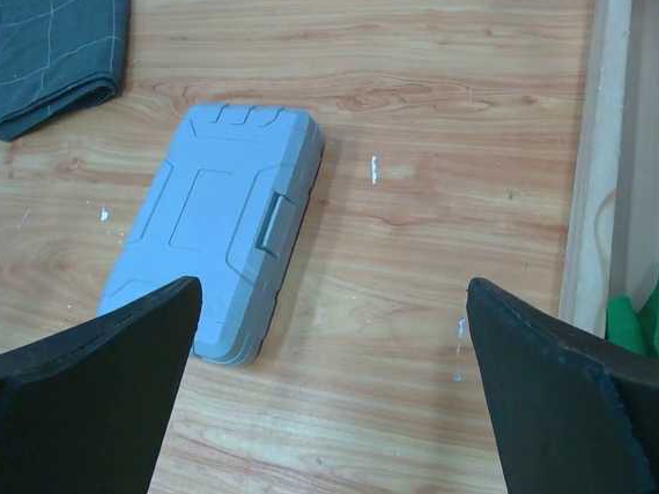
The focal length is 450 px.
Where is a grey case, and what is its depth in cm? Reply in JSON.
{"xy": [220, 216], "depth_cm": 31.9}
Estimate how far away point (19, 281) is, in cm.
40.2
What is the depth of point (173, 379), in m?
0.129
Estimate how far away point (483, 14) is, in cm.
40.5
